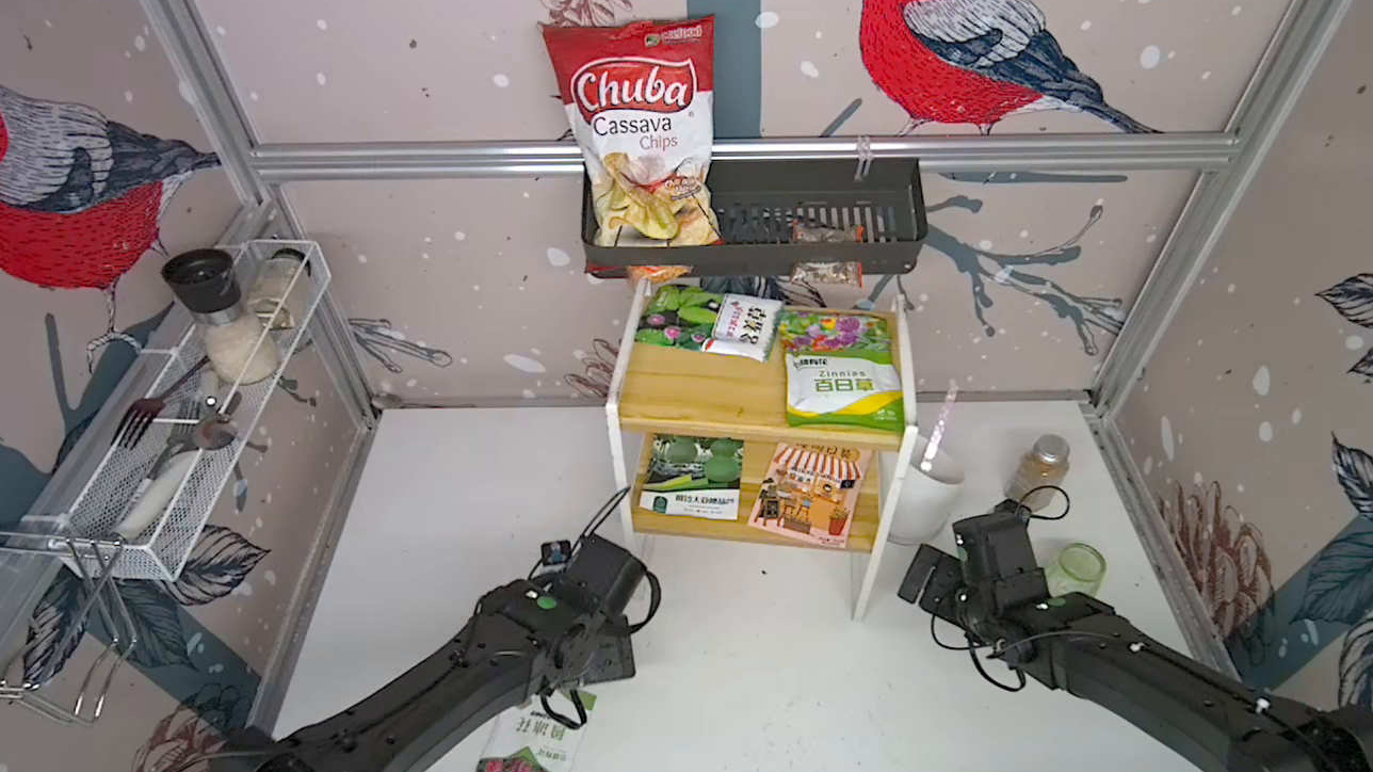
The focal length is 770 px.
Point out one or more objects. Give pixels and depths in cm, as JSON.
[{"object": "pink straw spoon", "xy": [932, 447], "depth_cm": 103.5}, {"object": "white cup", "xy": [947, 468], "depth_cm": 102.8}, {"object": "pink shop picture packet", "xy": [813, 493], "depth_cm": 91.0}, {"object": "dark green lower seed bag", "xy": [699, 479], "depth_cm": 92.9}, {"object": "wooden two-tier shelf", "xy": [748, 422], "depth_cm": 75.5}]
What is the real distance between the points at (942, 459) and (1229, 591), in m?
0.398
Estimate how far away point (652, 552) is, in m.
1.057
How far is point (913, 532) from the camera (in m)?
0.984
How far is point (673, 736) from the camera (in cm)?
89.3
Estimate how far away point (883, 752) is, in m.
0.885
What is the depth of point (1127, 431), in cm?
125.3
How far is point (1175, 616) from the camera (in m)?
0.997
